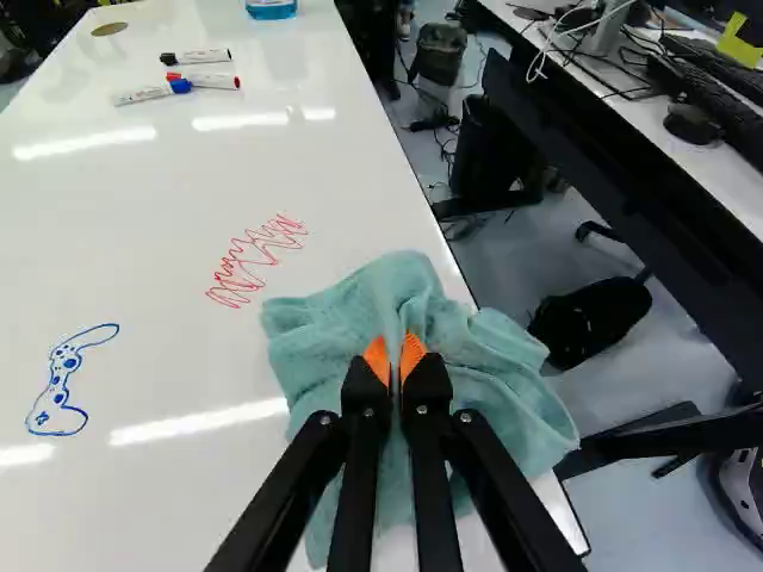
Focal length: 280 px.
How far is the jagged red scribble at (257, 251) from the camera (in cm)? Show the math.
Actual size ≈ 11.5 cm
Opposite edges: (212, 300), (290, 218)
Apparent size = √((290 - 212)² + (300 - 218)²) = 113 px
Depth = focal length · actual size / apparent size = 280 · 11.5 / 113 = 28.5 cm
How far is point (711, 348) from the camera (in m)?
1.114
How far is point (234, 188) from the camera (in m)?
0.331
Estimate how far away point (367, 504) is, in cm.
9.1
